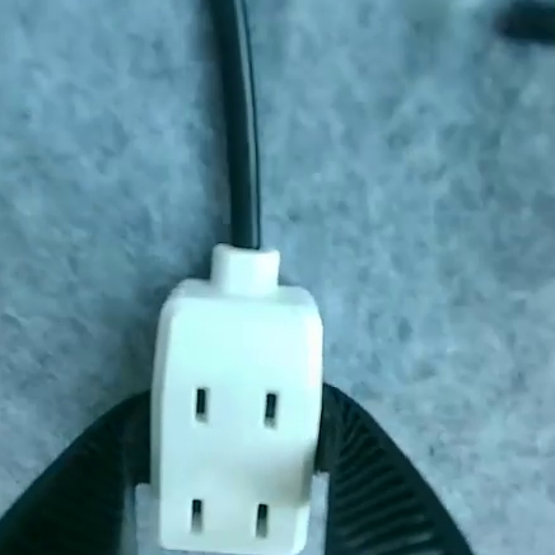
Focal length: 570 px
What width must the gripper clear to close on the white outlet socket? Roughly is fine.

0.03 m

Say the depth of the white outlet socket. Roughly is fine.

0.10 m

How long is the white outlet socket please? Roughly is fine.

0.06 m

